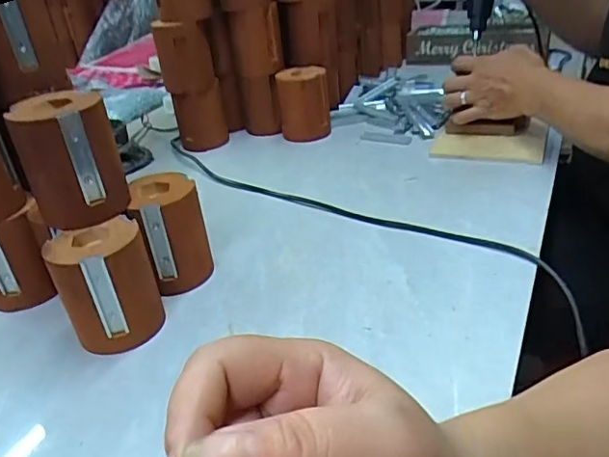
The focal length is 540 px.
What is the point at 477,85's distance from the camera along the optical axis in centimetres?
75.2

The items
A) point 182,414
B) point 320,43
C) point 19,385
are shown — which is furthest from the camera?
point 320,43

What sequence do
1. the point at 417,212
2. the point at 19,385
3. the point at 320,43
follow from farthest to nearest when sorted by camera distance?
1. the point at 320,43
2. the point at 417,212
3. the point at 19,385

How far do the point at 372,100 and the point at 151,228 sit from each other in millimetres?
542

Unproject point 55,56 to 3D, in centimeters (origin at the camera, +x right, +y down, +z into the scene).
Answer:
(-23.8, -16.5, 51.5)

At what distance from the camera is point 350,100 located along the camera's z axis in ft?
3.106

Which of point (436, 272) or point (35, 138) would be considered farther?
point (436, 272)

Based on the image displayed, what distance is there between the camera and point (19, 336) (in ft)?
1.695

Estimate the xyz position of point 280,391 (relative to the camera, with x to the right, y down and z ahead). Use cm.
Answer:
(-0.7, 5.0, 16.7)

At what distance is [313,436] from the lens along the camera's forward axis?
14.1cm

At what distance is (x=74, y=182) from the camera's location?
0.455m

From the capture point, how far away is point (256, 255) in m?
0.588

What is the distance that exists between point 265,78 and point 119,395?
0.560m

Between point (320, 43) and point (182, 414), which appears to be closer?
point (182, 414)

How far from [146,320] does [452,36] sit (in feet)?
3.040

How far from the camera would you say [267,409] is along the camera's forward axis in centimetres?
16.9

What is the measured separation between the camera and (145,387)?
17.01 inches

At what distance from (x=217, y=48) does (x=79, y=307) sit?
0.507 metres

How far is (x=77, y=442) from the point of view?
397 millimetres

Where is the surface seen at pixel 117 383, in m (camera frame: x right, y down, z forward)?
(-0.153, 0.126, 0.440)

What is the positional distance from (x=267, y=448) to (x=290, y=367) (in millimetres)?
34

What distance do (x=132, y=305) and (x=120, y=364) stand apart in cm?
5.1

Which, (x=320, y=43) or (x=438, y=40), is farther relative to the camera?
(x=438, y=40)
